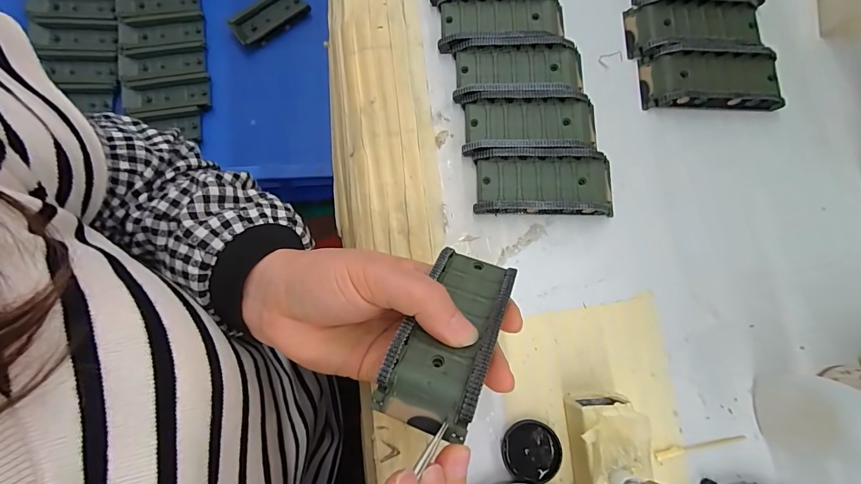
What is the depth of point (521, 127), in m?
0.275
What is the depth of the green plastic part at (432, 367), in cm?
19.2
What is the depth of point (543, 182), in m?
0.266
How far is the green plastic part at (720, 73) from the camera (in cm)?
29.1
